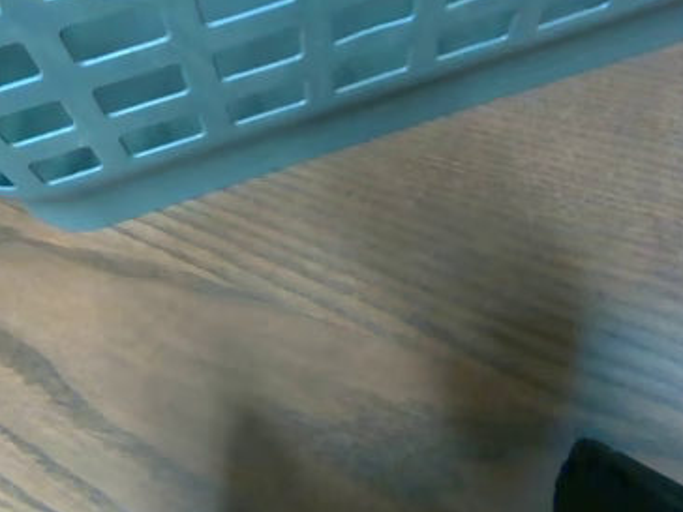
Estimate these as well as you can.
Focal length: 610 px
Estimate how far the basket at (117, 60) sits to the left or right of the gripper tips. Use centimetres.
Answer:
It comes to 3.7 centimetres to the left.
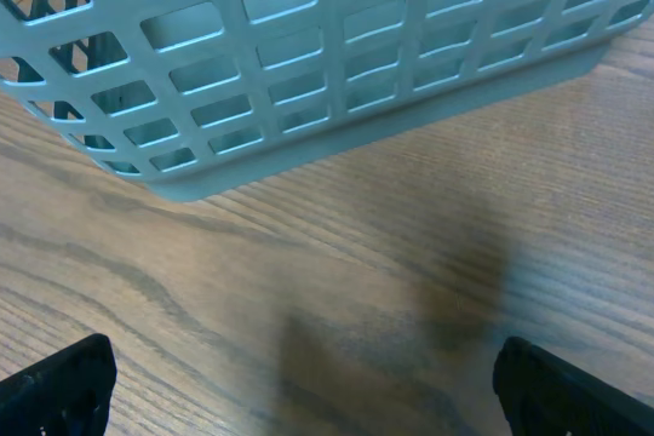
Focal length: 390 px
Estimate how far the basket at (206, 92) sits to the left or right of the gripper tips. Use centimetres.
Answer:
It comes to 3.9 centimetres to the left.
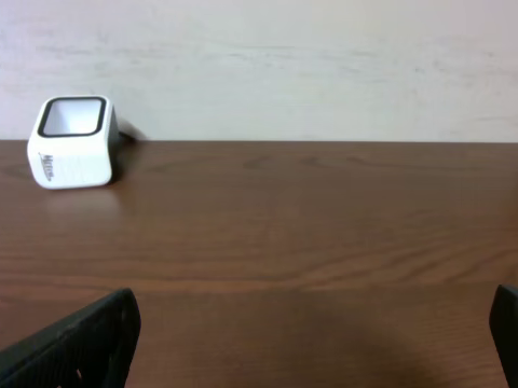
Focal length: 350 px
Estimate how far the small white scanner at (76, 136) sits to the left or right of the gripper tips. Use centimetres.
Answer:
It comes to 28.7 centimetres to the left.
